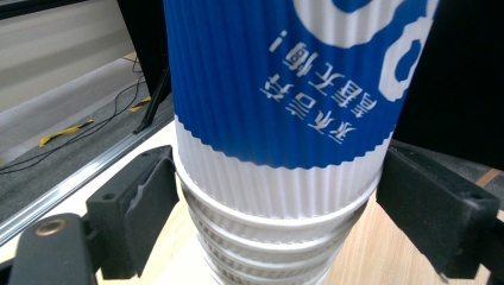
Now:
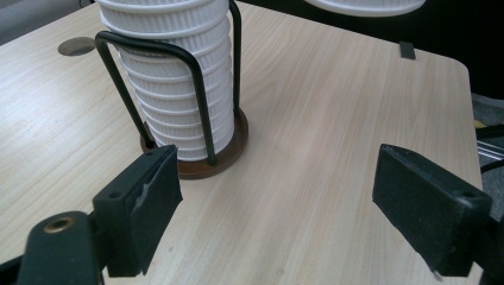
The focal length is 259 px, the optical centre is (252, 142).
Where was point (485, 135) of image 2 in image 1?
out of view
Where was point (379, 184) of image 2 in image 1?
on the gripper
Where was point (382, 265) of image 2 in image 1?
out of view
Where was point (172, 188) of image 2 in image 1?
on the gripper
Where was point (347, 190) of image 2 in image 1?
out of view
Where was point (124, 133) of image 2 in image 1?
out of view
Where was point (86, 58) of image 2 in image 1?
hidden
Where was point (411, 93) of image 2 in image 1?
hidden
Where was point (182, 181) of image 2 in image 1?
out of view
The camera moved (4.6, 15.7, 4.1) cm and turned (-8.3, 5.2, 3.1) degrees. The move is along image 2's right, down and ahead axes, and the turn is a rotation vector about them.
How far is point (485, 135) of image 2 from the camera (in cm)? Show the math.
Match in image 1: out of view, so can't triangulate
Estimated depth ~ 106.4 cm
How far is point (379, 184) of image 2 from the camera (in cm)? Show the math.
Match in image 1: it moves with the camera, so can't triangulate
Estimated depth ~ 9.2 cm
